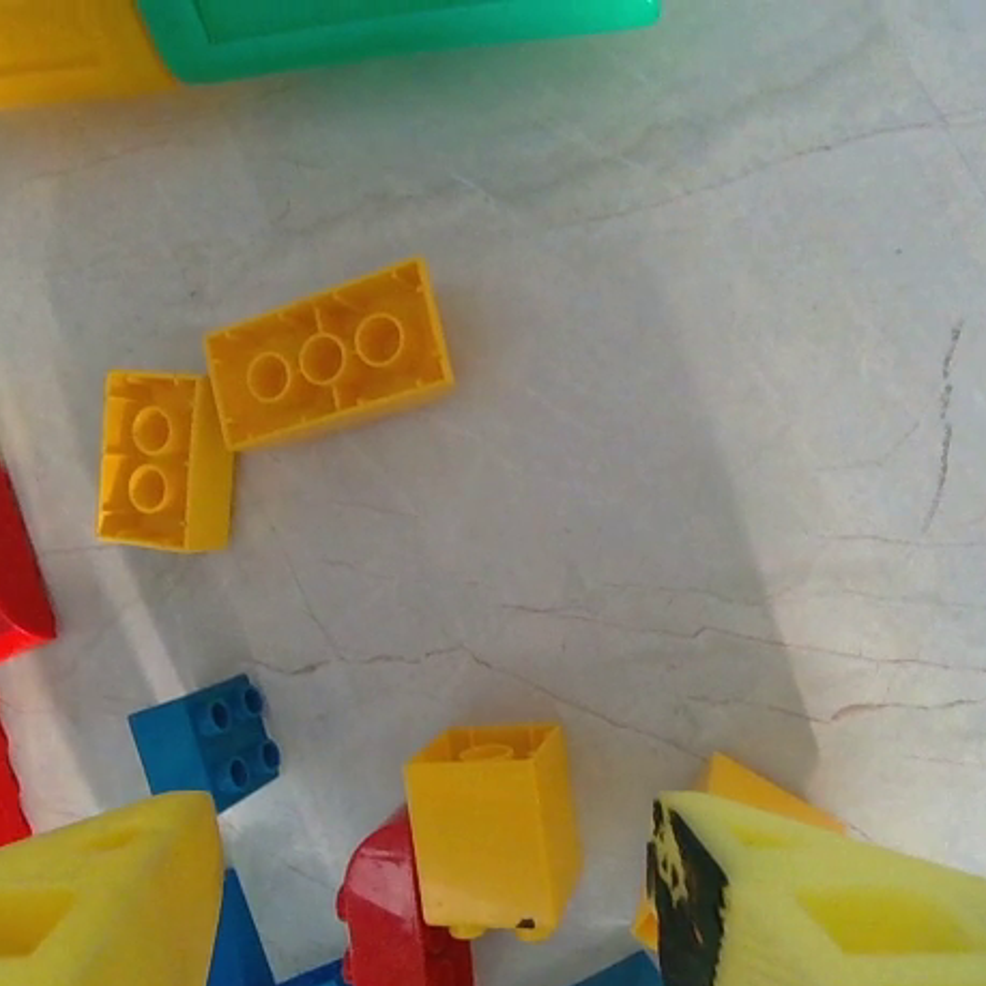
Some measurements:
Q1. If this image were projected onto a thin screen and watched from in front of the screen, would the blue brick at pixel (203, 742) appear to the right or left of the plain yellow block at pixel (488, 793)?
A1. left

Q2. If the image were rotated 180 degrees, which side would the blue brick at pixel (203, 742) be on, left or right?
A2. right

